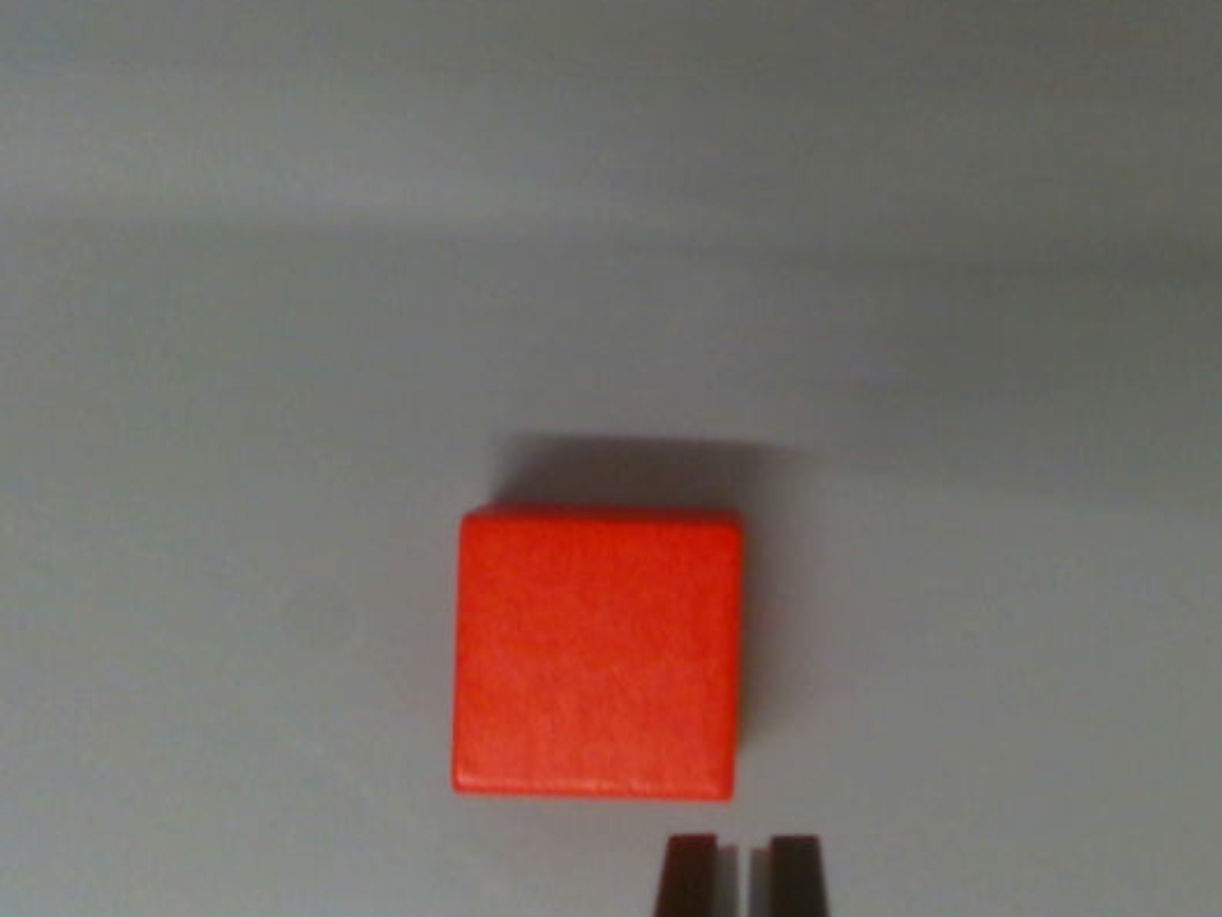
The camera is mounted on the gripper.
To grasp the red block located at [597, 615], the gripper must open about 45 mm.
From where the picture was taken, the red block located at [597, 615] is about 225 mm away.
